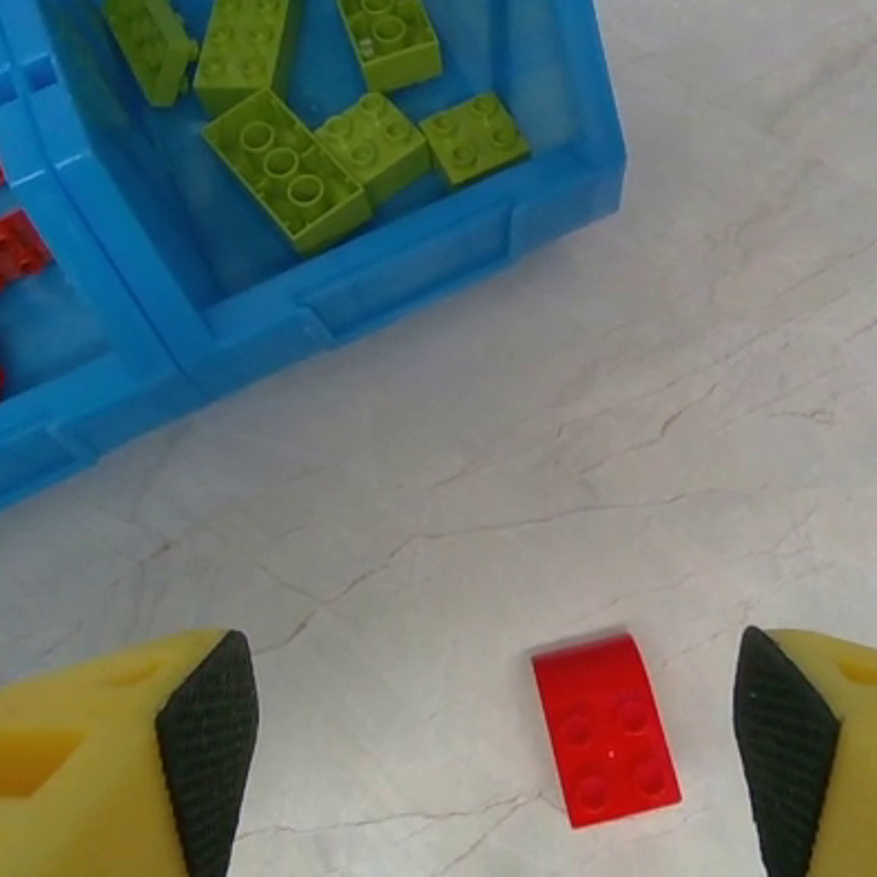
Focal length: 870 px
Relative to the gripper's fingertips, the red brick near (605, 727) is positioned 3 cm to the right, 13 cm down and 10 cm forward.
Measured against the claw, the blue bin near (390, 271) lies left.
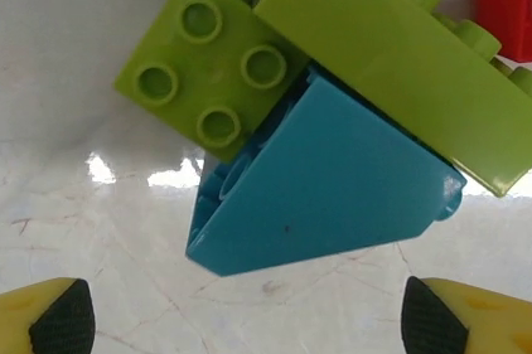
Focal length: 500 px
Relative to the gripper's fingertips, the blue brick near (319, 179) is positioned 1 cm to the right, 2 cm up and 2 cm forward.
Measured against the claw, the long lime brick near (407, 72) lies right.
